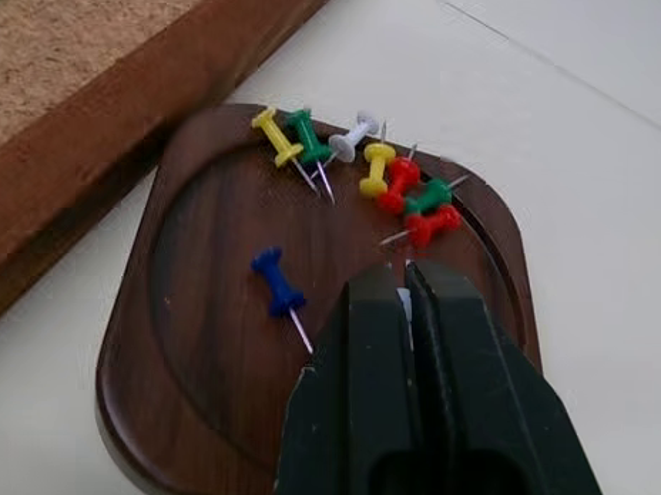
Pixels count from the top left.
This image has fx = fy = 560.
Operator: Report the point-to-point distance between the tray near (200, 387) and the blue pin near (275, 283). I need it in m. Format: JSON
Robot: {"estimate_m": 0.027}
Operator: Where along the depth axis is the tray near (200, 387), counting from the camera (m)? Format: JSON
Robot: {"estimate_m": 0.105}
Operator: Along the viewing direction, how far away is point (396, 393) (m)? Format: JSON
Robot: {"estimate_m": 0.063}
